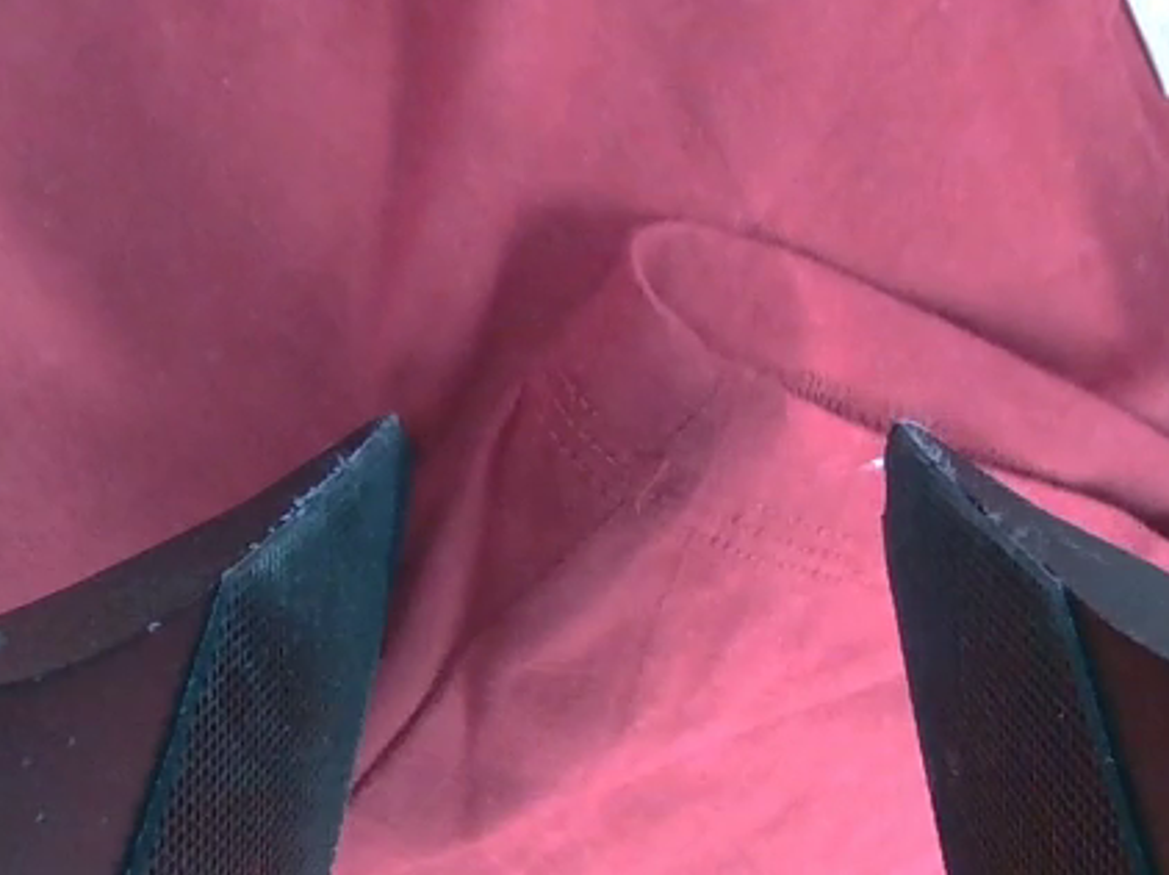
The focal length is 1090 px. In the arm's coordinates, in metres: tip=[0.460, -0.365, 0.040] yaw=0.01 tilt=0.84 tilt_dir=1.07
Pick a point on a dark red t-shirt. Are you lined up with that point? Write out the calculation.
Dark red t-shirt: pixel (621, 84)
Spot straight below the gripper: (642, 460)
Offset right in the image: about 0.003 m
Offset up in the image: about 0.051 m
Image right, in the arm's axes = (cos(yaw), sin(yaw)) = (cos(0.01), sin(0.01)) = (1.000, 0.010)
Image up, in the arm's axes = (-sin(yaw), cos(yaw)) = (-0.010, 1.000)
Move = offset right * image right + offset up * image up = 0.003 * (1.000, 0.010) + 0.051 * (-0.010, 1.000) = (0.002, 0.051) m
Goal = tip + move = (0.460, -0.365) + (0.002, 0.051) = (0.462, -0.314) m
Distance to move = sqrt(0.002^2 + 0.051^2) = 0.051 m
Lined up (within 0.02 m)? 0.051 >= 0.02, so no
